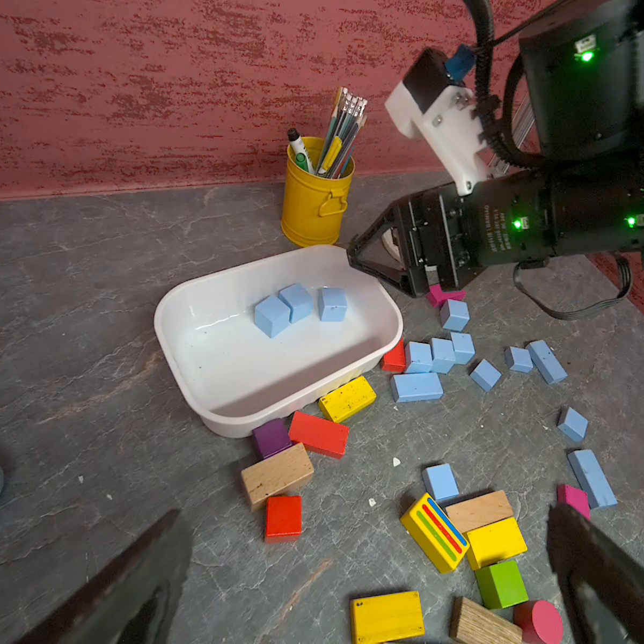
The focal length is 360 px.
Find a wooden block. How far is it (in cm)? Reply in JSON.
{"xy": [282, 473], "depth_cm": 32.8}
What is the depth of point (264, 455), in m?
0.34
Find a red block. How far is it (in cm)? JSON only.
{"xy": [321, 434], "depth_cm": 37.4}
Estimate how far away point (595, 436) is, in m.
0.49
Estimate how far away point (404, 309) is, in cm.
53.0
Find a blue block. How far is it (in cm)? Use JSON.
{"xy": [590, 475], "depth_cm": 43.1}
